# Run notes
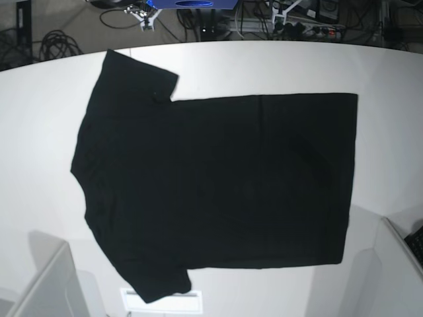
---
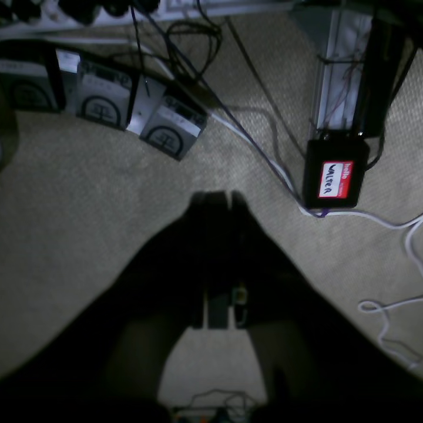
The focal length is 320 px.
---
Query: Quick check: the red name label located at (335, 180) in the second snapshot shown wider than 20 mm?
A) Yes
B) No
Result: A) Yes
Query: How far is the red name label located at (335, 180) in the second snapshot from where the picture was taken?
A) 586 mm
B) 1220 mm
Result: A) 586 mm
